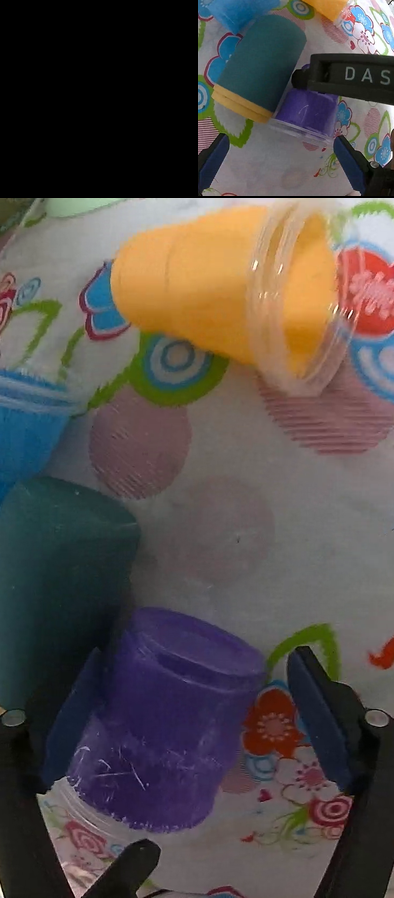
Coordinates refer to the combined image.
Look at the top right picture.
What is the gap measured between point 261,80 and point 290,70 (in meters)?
0.034

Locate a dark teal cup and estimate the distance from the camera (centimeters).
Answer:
(262,74), 11.1 centimeters

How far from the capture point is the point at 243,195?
15.1cm

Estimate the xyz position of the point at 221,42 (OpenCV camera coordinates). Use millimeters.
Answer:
(-96, -74, 146)

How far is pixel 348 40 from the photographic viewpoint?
21.5 centimetres

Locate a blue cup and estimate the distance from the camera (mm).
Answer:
[244,2], 106 mm

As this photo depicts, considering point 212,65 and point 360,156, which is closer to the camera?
point 360,156

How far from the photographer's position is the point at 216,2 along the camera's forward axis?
0.097m

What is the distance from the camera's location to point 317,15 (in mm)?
195

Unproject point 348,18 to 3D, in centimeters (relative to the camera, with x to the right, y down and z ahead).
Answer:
(10.9, -15.7, 21.9)

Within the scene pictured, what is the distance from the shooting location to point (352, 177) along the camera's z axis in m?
0.073

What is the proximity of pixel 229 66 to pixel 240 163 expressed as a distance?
4.93 inches

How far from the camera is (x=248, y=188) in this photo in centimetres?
15.5

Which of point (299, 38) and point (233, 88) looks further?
point (299, 38)

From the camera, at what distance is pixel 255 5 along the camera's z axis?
115 mm

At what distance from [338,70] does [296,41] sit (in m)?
0.082

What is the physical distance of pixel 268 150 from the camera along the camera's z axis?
0.166 metres

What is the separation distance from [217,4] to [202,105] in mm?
123

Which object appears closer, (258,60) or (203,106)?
(258,60)
